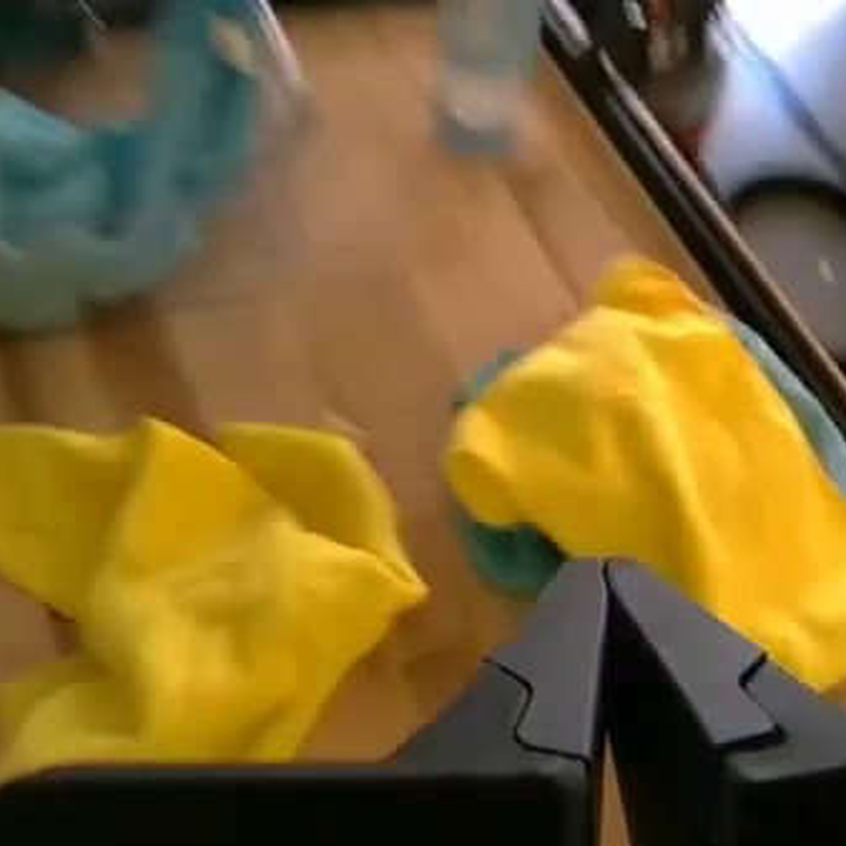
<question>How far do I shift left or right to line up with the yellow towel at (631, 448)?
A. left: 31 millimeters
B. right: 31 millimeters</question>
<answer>B. right: 31 millimeters</answer>
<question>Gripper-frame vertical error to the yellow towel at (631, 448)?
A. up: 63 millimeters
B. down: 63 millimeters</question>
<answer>B. down: 63 millimeters</answer>
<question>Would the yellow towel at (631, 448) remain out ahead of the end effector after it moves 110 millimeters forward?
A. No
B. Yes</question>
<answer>B. Yes</answer>
